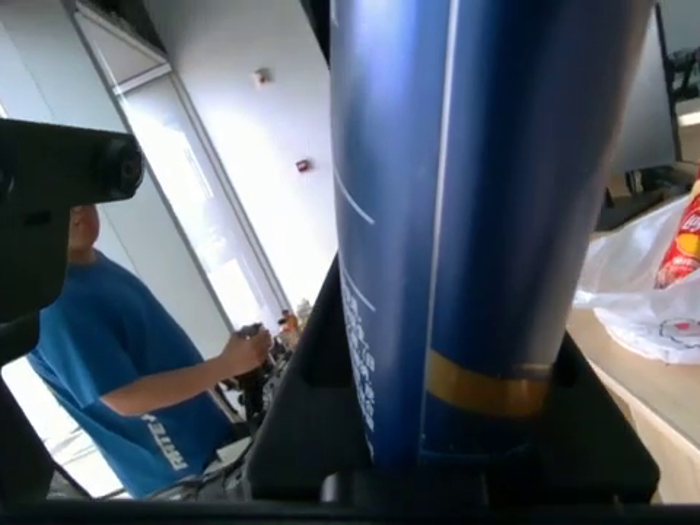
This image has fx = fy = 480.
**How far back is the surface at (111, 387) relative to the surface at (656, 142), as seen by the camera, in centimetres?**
24.2

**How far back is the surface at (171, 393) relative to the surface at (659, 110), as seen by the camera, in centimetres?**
31.5

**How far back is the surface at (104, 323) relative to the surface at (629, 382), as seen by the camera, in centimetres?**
65.0

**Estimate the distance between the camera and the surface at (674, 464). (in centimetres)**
34.4

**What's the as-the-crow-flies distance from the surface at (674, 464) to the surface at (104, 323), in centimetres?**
109.5

